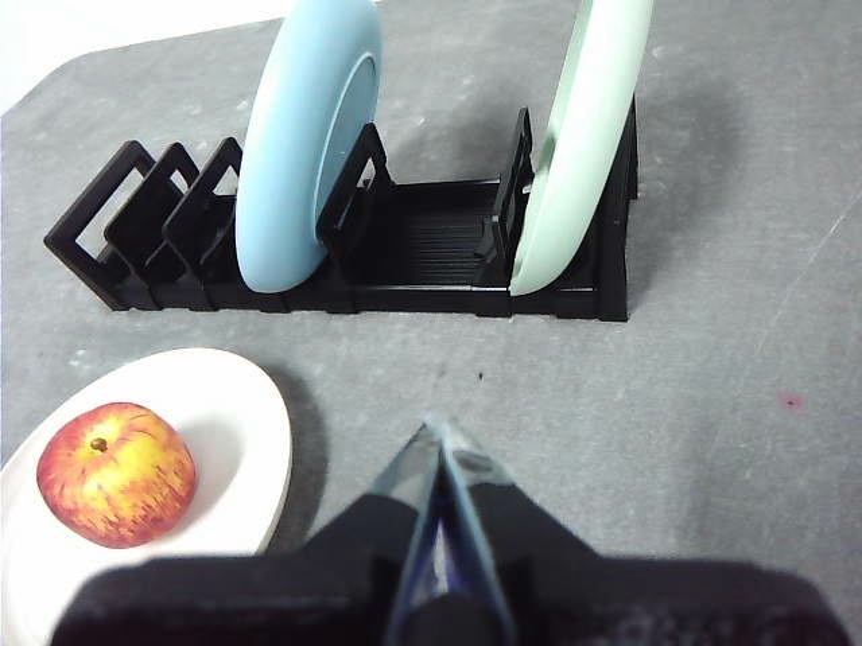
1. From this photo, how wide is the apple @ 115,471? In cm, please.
7.7 centimeters
